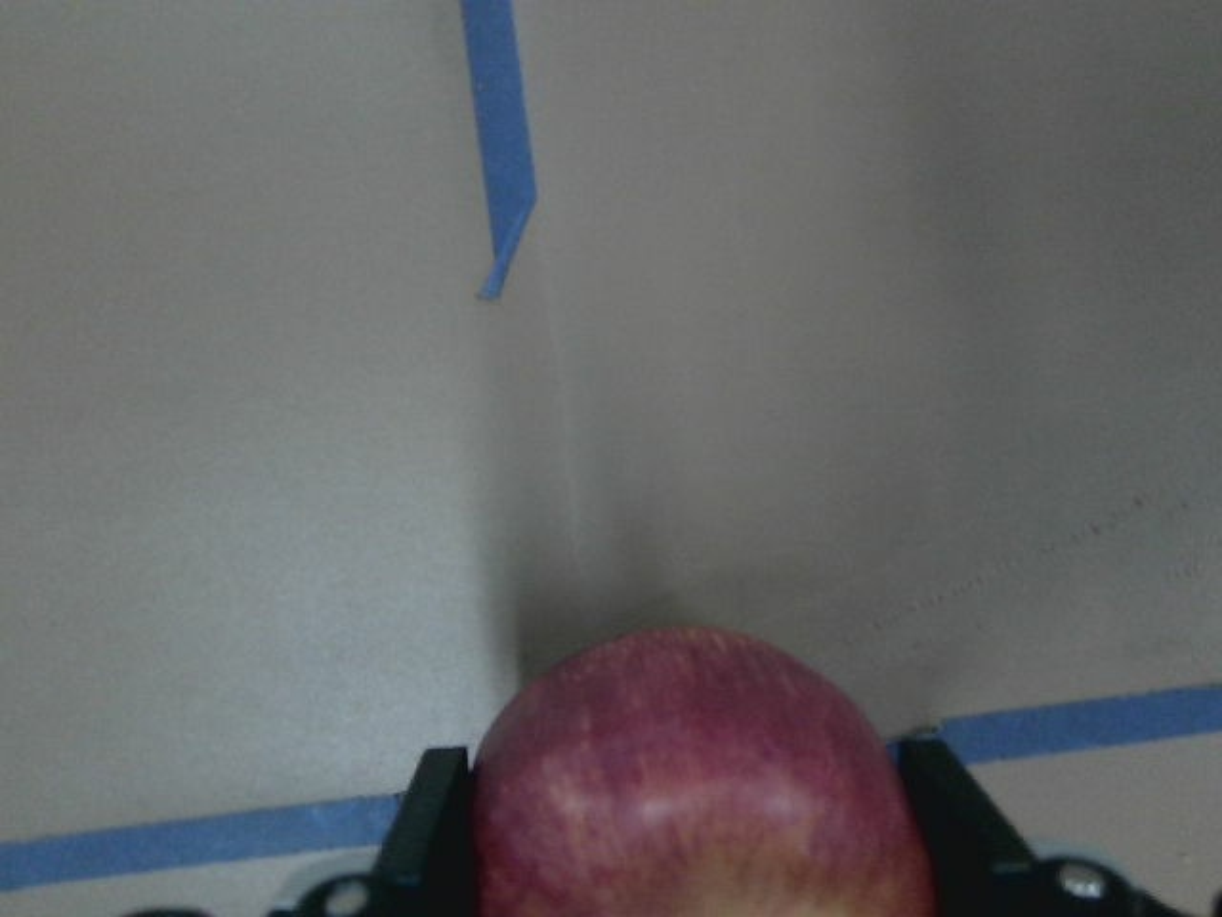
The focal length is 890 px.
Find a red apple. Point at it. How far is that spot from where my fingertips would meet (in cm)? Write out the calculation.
Where the fingertips would meet: at (680, 778), depth ~ 16.0 cm
Red apple: at (680, 772), depth ~ 13.2 cm
Forward = object depth - fingertip depth = 13.2 - 16.0 = -2.8 cm
Right of the fingertips ~ -0.2 cm
Down from the fingertips ~ -1.1 cm
Distance = sqrt(forward**2 + right**2 + down**2) = sqrt((-2.8)**2 + (-0.2)**2 + (-1.1)**2) = 3.0 cm
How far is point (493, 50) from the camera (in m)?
0.175
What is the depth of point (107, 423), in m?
0.180
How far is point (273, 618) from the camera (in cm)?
18.0
